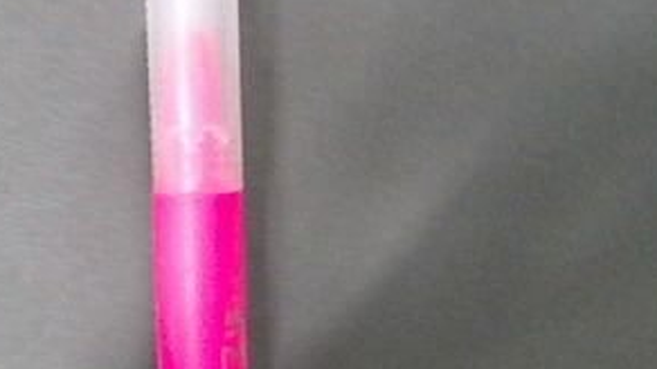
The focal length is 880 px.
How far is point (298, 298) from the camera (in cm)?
16.6
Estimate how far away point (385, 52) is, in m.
0.162
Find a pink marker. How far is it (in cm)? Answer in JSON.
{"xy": [194, 68], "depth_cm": 13.9}
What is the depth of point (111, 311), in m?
0.165
